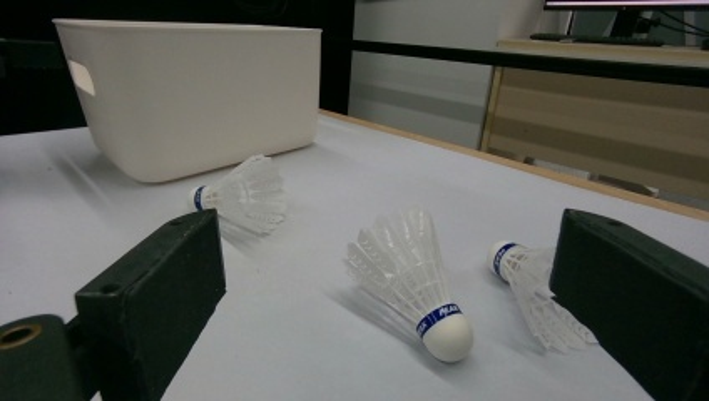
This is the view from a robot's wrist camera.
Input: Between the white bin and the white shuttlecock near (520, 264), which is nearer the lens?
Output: The nearer one is the white shuttlecock.
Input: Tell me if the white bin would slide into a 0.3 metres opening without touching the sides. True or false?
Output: True.
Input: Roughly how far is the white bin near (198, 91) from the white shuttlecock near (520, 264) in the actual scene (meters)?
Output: About 0.321 metres apart.
